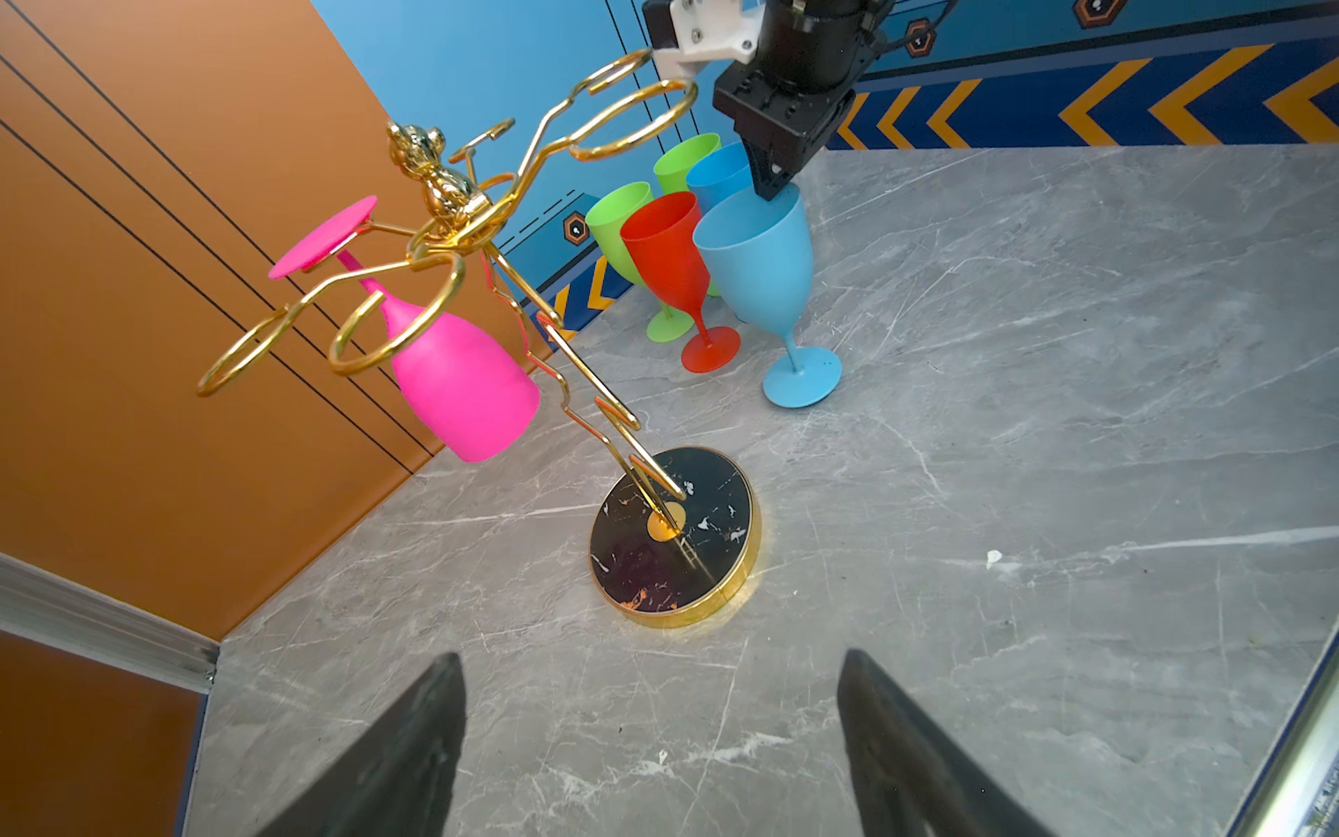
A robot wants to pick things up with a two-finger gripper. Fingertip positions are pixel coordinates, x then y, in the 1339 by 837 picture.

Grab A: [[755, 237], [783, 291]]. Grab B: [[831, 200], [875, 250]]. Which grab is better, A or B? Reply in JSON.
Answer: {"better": "A", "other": "misses"}

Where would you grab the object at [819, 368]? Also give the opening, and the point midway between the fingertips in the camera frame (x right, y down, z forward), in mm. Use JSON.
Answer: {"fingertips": [[709, 292], [818, 235]], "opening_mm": 90, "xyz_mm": [84, -105, 361]}

